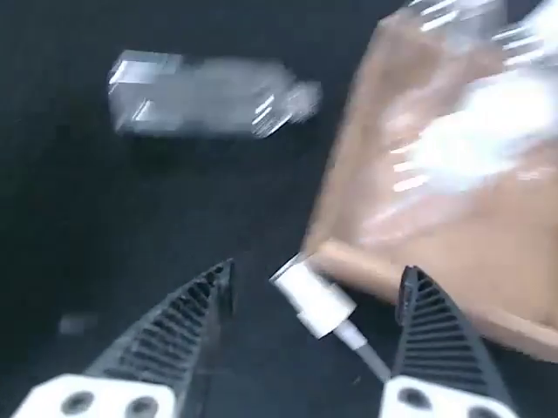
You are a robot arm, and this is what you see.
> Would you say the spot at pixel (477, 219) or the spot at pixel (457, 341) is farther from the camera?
spot at pixel (477, 219)
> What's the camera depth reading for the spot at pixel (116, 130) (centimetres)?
22.7
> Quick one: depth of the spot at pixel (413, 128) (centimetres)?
24.4
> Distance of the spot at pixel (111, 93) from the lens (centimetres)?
23.1
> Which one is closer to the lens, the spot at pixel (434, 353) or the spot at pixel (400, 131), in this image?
spot at pixel (434, 353)
